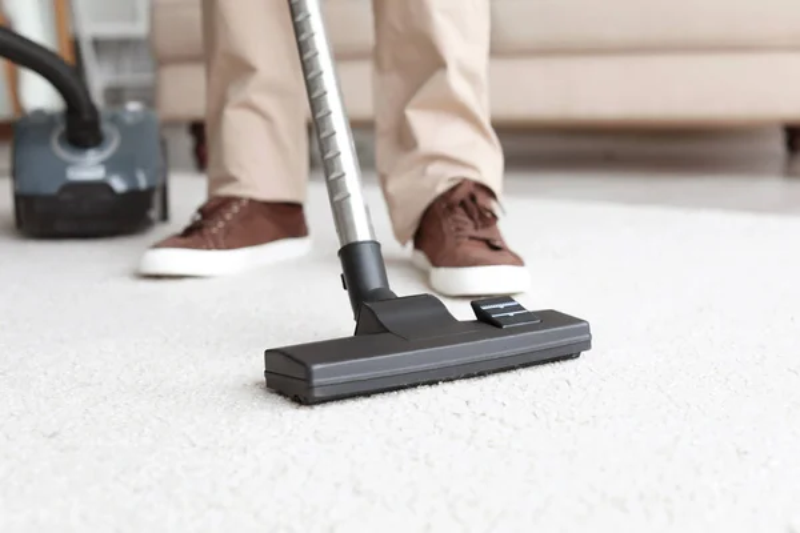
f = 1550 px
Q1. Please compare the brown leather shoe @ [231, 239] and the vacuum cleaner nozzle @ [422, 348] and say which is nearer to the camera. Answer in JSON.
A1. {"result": "vacuum cleaner nozzle"}

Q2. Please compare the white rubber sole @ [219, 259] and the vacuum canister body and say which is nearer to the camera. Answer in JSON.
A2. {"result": "white rubber sole"}

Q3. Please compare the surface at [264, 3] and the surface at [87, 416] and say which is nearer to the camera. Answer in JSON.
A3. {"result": "surface at [87, 416]"}

